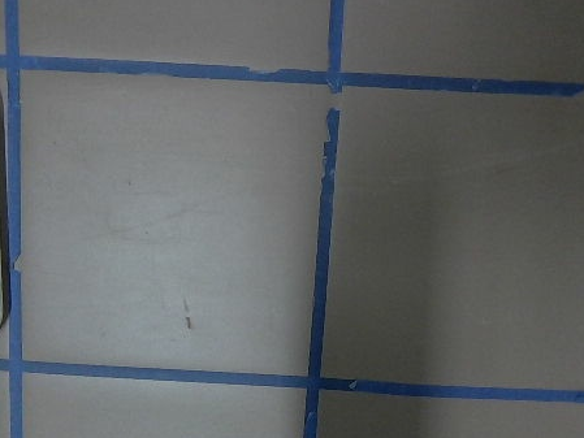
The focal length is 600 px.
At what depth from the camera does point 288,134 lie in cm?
45.6

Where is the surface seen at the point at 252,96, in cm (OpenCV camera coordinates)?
(-2.9, -9.1, 45.2)

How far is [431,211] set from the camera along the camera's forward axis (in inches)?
18.32

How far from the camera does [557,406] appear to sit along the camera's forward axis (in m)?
0.488

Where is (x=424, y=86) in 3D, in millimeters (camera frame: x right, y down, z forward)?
(98, -98, 453)

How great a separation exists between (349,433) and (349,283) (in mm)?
126

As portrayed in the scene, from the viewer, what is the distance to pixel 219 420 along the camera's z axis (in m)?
0.484

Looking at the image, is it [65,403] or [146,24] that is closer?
[146,24]

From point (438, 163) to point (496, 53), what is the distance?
0.088 meters

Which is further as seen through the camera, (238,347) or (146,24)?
(238,347)

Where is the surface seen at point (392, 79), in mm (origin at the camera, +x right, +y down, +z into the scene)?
(74, -103, 452)

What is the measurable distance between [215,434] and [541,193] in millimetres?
321

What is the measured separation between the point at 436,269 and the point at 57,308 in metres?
0.300

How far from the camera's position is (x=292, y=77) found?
451 mm

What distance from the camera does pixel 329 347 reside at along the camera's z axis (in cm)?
47.8

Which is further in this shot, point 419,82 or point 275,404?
point 275,404

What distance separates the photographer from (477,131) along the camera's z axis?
458 mm

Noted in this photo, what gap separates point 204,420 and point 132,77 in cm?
27.7

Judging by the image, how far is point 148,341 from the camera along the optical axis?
474mm

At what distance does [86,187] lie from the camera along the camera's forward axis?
458 millimetres

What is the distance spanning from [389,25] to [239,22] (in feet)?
0.358
